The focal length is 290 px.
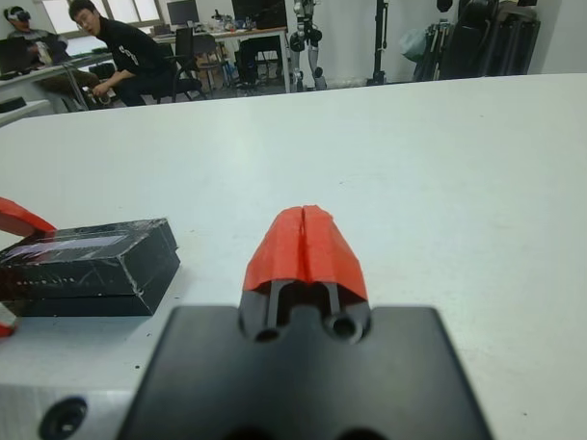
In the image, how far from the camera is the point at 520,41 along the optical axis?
2.053 metres

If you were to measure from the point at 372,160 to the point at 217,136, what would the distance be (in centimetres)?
24.7

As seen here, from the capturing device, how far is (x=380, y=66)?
2817mm

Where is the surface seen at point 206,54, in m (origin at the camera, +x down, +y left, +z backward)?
(-1.800, 0.942, -3.282)

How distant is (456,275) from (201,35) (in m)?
3.603

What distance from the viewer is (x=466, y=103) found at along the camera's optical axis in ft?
1.396

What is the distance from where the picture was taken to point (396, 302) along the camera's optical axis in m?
0.158

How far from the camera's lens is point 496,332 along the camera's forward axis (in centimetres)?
13.5

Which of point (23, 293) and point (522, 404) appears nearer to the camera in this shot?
point (522, 404)

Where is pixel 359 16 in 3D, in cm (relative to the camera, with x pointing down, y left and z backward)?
(-189.8, -61.5, -279.5)

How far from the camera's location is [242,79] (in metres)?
3.470

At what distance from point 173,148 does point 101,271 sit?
11.89 inches

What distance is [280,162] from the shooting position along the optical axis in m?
0.338

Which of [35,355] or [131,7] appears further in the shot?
[131,7]

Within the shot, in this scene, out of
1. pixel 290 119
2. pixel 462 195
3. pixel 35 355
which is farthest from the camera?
pixel 290 119

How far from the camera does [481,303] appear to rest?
15.0cm

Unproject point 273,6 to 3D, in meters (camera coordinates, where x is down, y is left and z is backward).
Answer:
(-2.168, 0.203, -3.065)

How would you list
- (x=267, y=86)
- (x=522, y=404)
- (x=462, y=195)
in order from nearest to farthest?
(x=522, y=404), (x=462, y=195), (x=267, y=86)

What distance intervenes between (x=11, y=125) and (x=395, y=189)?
37.85 inches

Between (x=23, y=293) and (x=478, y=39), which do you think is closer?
(x=23, y=293)

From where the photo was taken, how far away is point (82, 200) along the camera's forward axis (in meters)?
0.320

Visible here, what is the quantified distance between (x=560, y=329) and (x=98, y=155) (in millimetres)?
542

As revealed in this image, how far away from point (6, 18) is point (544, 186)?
4175 millimetres
